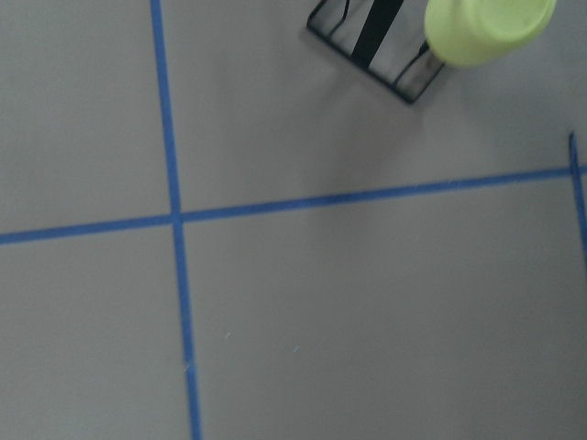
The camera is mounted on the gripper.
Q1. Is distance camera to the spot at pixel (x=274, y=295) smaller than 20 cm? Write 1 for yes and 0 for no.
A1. 0

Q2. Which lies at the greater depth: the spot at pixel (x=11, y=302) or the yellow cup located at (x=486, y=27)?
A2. The spot at pixel (x=11, y=302) is further away.

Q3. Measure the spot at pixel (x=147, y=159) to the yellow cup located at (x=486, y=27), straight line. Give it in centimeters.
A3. Just about 30.0 cm.

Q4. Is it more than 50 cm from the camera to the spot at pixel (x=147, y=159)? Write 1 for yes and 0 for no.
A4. 0

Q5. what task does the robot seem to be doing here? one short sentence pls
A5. It seems to be moving a cup-like object at or near a black wire rack.

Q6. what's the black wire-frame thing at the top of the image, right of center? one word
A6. rack

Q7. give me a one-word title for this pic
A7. Gridlines

